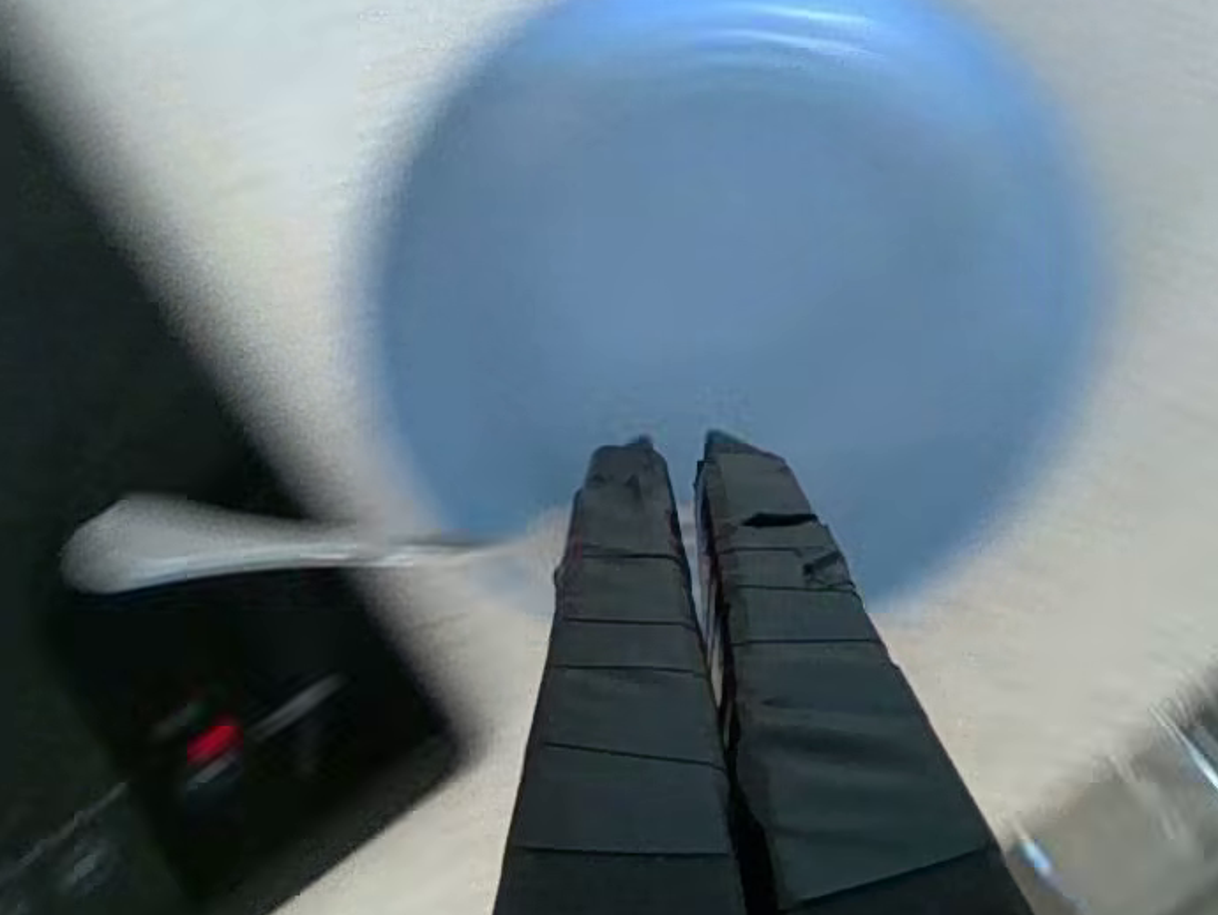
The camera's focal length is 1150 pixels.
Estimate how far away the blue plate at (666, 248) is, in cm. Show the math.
Physical size ≈ 20.3 cm
Edges: (392, 206), (1095, 315)
Size in pixels = √((1095 - 392)² + (315 - 206)²) = 711 px
Depth = focal length × physical size / size in pixels = 1150 × 20.3 / 711 = 32.8 cm
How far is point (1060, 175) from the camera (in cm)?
31.7
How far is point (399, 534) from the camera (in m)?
0.346
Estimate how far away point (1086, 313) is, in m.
0.305
